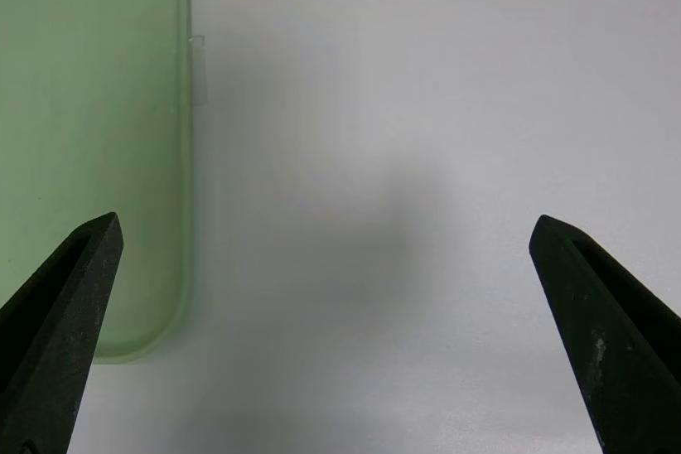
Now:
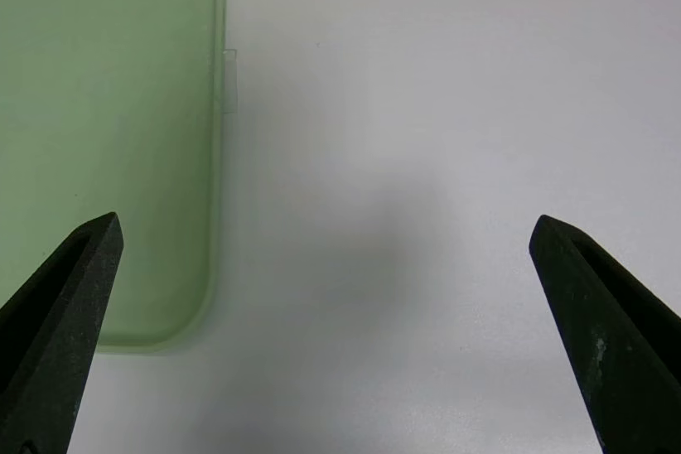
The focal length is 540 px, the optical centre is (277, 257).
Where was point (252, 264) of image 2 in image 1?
[230, 265]
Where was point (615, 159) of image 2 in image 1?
[610, 142]
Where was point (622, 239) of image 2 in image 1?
[617, 228]
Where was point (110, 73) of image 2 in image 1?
[72, 65]
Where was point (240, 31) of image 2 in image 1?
[208, 16]
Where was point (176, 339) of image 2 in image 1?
[154, 345]
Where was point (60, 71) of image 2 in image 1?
[19, 65]
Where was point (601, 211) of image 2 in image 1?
[595, 198]
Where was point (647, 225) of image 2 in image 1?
[643, 212]
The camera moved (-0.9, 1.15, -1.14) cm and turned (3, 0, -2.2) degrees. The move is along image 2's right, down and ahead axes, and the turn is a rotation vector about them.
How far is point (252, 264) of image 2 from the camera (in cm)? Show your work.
In image 1: (230, 265)
Lens distortion: small
With the camera's turn undone = (230, 265) rotated by (-3, 0, 2.2) degrees = (229, 292)
Disparity in y = 292 - 264 = 28 px
Pixels from centre = 292 - 257 = 35 px
Depth = (focal length · move down - pixels from centre · move ahead) / disparity = (540 · 1.15 - 35 · (-1.14)) / 28 = (621 - (-39.9)) / 28 = 660.9 / 28 = 23.6 cm
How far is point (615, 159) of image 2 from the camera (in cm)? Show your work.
In image 1: (610, 142)
Lens distortion: small
With the camera's turn undone = (610, 142) rotated by (-3, 0, 2.2) degrees = (611, 184)
Disparity in y = 184 - 159 = 25 px
Pixels from centre = 184 - 257 = -73 px
Depth = (focal length · move down - pixels from centre · move ahead) / disparity = (540 · 1.15 - (-73) · (-1.14)) / 25 = (621 - 83.22) / 25 = 537.78 / 25 = 21.5 cm
